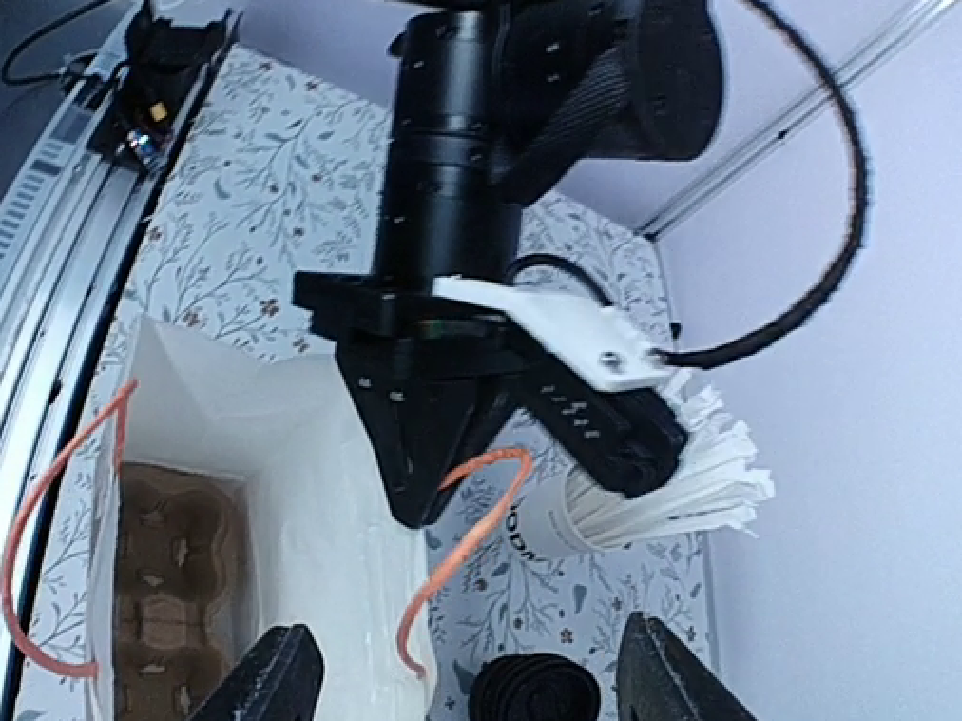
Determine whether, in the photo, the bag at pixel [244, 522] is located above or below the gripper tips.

The bag at pixel [244, 522] appears above the gripper tips in the photo.

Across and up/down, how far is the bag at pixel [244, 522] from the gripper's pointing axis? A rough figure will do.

It's 15 cm to the left and 22 cm down.

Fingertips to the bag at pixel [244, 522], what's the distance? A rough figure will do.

38 cm from the fingertips.

